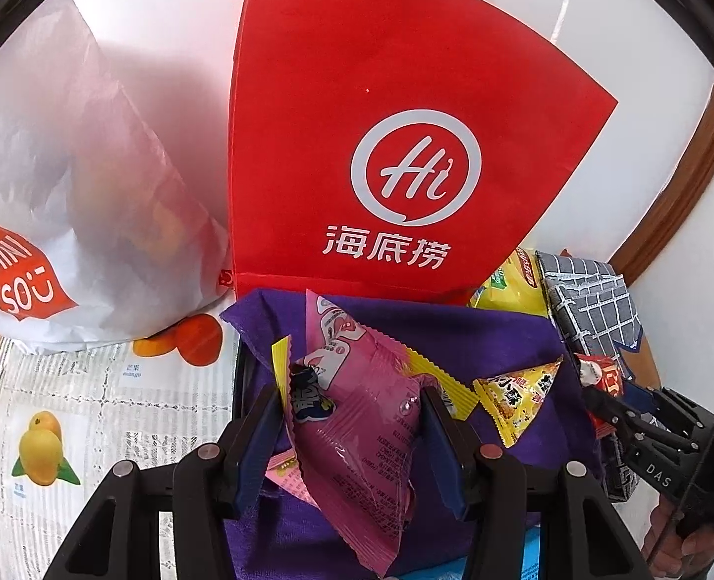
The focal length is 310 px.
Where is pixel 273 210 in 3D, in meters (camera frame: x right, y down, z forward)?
(-0.052, -0.051, 0.183)

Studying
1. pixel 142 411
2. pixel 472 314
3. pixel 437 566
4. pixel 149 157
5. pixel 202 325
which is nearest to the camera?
pixel 437 566

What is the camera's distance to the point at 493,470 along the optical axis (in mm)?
61

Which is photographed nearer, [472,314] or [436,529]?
[436,529]

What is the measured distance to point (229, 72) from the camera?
183mm

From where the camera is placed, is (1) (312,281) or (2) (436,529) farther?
(1) (312,281)

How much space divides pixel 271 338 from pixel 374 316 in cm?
8.9

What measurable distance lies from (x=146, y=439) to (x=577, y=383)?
0.400m

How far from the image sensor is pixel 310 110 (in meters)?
0.136

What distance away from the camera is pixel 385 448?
0.328 ft

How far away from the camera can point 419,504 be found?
173 millimetres

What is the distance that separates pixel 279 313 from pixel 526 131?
0.735 feet

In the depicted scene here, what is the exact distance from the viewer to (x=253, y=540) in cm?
11.9

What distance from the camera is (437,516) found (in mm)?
169

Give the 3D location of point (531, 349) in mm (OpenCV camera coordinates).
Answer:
(200, 64, 301)

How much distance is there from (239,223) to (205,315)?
10.4 centimetres

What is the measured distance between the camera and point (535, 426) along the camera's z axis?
0.244 meters
